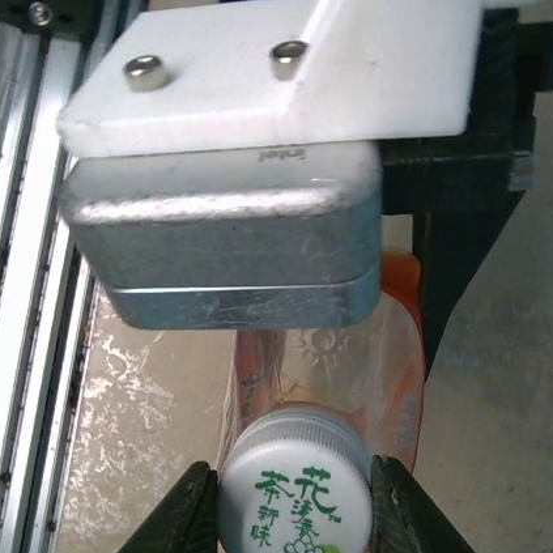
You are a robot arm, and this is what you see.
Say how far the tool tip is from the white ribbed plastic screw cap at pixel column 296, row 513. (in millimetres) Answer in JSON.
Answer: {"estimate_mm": 6}
